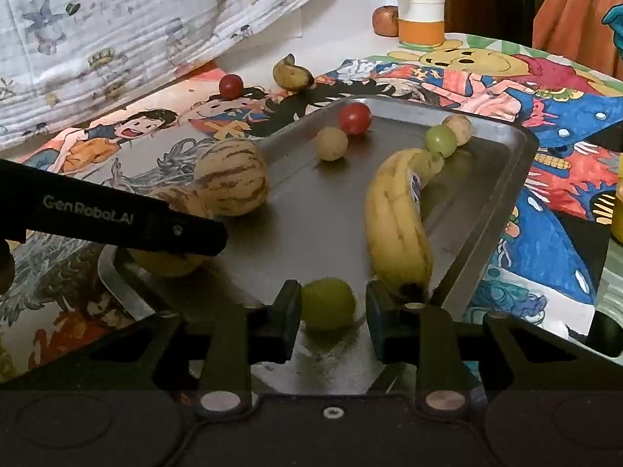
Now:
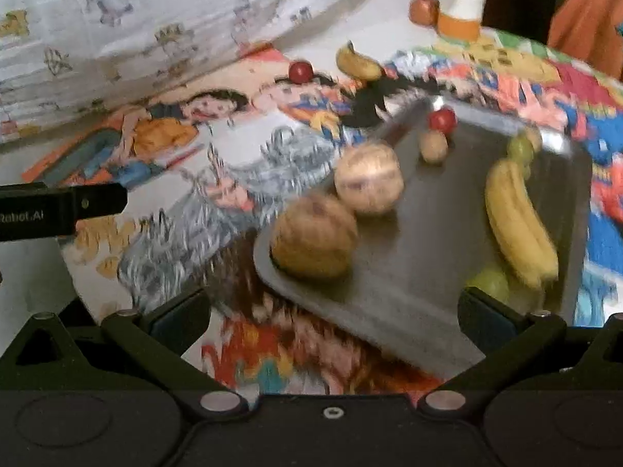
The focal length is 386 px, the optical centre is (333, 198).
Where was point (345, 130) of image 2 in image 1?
[250, 138]
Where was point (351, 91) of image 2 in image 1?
[277, 100]
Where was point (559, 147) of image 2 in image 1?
[499, 137]
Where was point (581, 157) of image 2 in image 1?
[523, 145]
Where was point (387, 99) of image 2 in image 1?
[312, 106]
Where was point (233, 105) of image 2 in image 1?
[160, 122]
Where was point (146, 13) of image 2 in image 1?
[79, 40]
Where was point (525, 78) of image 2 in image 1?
[478, 72]
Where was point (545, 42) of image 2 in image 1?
[529, 43]
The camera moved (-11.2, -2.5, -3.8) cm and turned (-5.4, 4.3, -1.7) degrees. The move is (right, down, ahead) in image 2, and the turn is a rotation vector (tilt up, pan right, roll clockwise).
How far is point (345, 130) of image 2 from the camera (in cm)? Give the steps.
Match in image 1: (250, 138)
Lens distortion: small
With the camera's turn undone = (250, 138) rotated by (5.4, -4.3, 1.7) degrees = (220, 96)
Disparity in x = 220 − 345 = -125 px
Pixels from centre = 220 − 333 = -113 px
Depth = (focal length × move right − pixels from centre × move ahead) ÷ disparity = (386 × (-11.2) − (-113) × (-3.8)) ÷ (-125) = (-4323.2 − 429.4) ÷ (-125) = -4752.6 ÷ (-125) = 38.0 cm
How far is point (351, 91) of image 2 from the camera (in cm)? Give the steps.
Match in image 1: (277, 100)
Lens distortion: small
With the camera's turn undone = (277, 100) rotated by (5.4, -4.3, 1.7) degrees = (249, 56)
Disparity in x = 249 − 351 = -102 px
Pixels from centre = 249 − 333 = -84 px
Depth = (focal length × move right − pixels from centre × move ahead) ÷ disparity = (386 × (-11.2) − (-84) × (-3.8)) ÷ (-102) = (-4323.2 − 319.2) ÷ (-102) = -4642.4 ÷ (-102) = 45.5 cm
